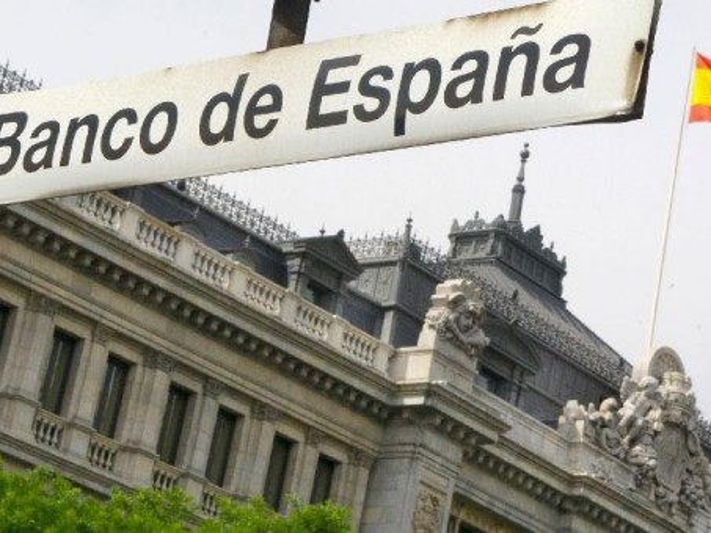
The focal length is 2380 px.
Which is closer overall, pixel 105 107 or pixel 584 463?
pixel 105 107

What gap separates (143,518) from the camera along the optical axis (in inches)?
1324

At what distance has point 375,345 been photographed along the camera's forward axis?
5097cm

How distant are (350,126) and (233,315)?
40711 millimetres

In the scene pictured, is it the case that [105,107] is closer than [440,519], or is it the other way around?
[105,107]

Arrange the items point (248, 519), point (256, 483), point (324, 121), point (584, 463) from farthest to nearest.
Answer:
point (584, 463) > point (256, 483) > point (248, 519) > point (324, 121)

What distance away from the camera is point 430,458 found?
51055 millimetres

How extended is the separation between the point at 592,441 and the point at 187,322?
572 inches

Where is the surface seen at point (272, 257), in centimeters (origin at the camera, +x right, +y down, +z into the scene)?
(-180, -19, 5154)

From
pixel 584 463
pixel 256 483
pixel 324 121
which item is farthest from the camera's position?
pixel 584 463

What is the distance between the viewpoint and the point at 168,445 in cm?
4649

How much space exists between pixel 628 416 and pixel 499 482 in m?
5.89

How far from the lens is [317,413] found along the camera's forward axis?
49.7 metres

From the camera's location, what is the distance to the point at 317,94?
20.9 ft

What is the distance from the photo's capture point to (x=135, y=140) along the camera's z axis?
21.9ft

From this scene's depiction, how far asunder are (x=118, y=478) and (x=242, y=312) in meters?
4.70

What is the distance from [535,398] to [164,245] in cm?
1649

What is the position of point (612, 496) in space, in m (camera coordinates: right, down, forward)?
(6.16, 5.50, 56.97)

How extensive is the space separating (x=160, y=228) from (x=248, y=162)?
129ft

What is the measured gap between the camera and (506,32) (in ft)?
20.1

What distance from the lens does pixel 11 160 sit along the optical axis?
6903 millimetres

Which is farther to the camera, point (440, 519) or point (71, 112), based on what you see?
point (440, 519)

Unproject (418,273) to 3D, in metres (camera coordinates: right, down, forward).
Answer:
(1.49, 0.17, 56.62)
